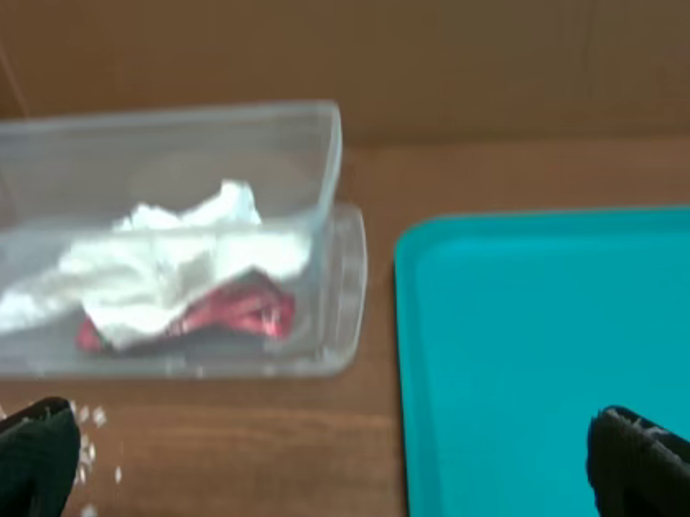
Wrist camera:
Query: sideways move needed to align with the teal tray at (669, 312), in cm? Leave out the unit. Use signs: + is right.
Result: 21.0
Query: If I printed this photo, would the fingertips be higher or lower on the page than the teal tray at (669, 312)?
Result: lower
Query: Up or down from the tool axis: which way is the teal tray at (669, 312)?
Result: down
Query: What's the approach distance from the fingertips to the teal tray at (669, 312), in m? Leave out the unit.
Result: 0.210
